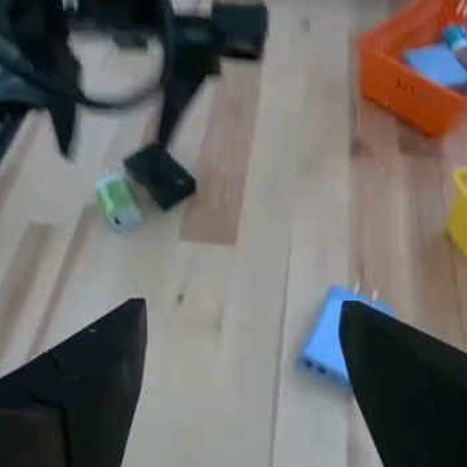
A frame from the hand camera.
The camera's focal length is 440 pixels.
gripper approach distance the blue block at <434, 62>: 13 in
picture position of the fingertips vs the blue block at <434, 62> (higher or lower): lower
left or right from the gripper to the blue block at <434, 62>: right
